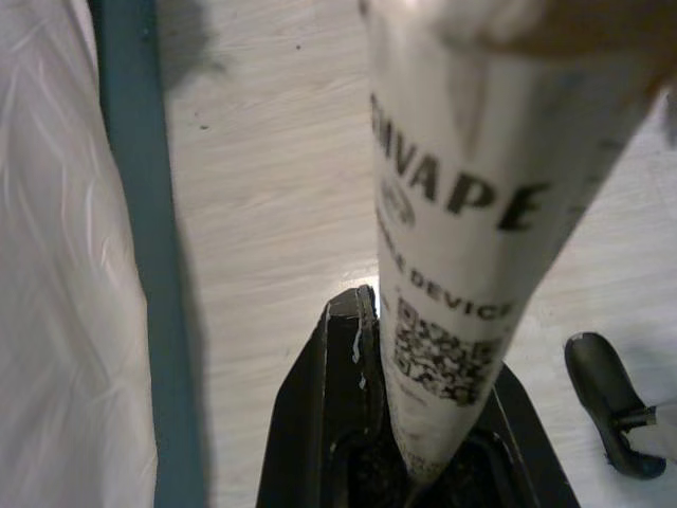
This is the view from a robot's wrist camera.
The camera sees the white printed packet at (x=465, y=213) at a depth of 44 mm.
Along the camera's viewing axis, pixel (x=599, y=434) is 575 mm out.
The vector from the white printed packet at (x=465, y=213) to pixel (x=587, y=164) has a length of 13 mm.
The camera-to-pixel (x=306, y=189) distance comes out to 742 mm.
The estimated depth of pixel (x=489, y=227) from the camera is 44 mm.
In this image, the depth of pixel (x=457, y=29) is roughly 40 mm.
